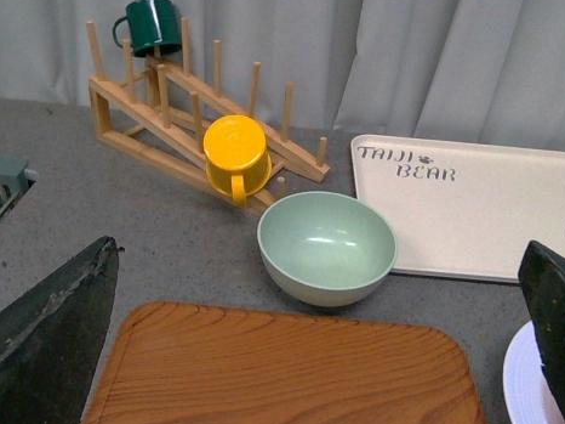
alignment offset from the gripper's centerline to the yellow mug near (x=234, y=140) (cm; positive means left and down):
4.7, 16.6
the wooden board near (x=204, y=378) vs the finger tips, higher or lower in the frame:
lower
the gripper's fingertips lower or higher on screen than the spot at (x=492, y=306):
higher
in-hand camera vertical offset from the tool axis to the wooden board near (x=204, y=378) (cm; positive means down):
27.4
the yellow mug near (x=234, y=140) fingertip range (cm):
41.8
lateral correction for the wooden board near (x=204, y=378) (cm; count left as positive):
6.3
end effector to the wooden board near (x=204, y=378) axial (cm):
17.2
